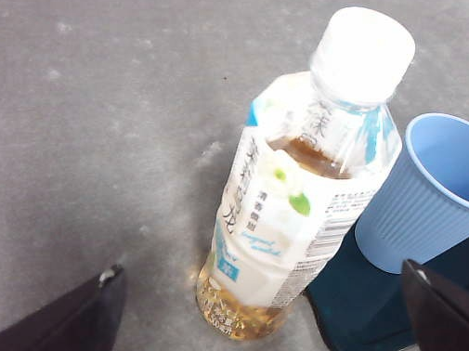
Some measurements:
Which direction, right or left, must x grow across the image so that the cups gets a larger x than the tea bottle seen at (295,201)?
right
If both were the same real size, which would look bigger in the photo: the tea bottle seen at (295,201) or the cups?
the tea bottle
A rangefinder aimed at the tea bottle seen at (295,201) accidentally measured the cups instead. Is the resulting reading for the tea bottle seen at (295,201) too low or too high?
too high
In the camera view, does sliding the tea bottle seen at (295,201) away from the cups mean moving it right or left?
left
